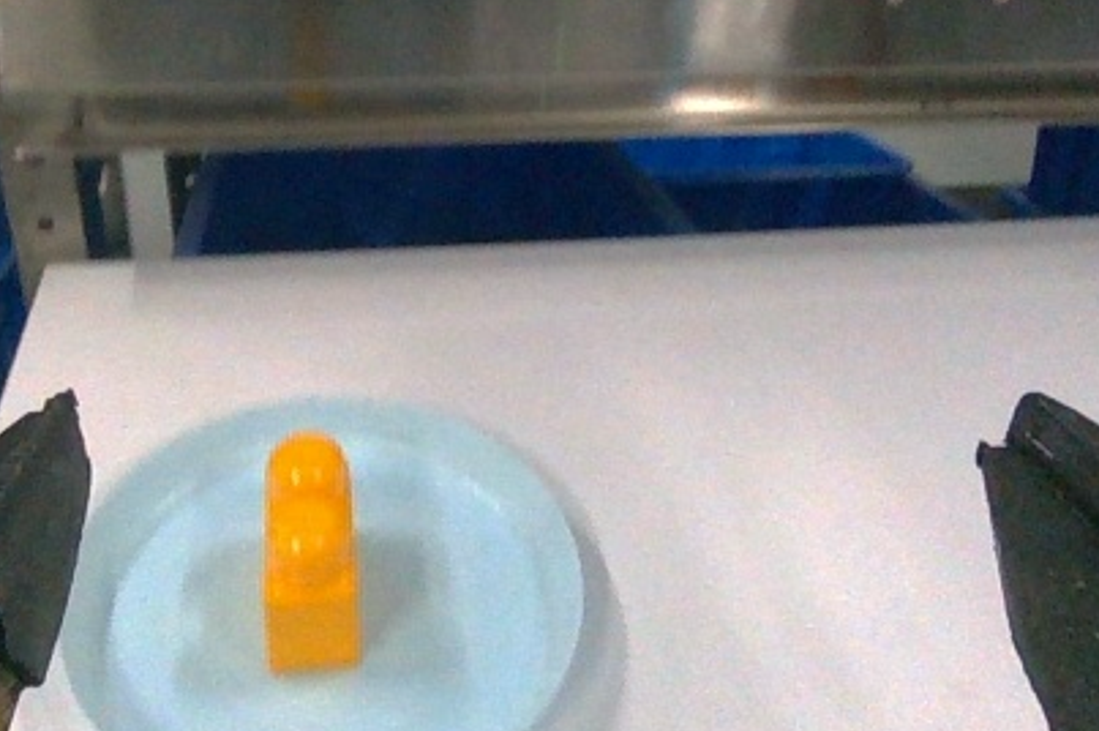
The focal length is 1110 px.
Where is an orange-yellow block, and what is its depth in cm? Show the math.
Pixel: (312, 595)
Endpoints: (302, 435), (315, 669)
Apparent size = sqrt((315 - 302)^2 + (669 - 435)^2) = 234 px
Real size ≈ 7.8 cm
Depth = focal length * real size / apparent size = 1110 * 7.8 / 234 = 37.0 cm
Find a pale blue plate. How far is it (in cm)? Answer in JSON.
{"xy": [462, 533], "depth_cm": 42.6}
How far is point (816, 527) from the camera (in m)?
0.432
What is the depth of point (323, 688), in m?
0.367
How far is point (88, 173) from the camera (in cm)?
72.0
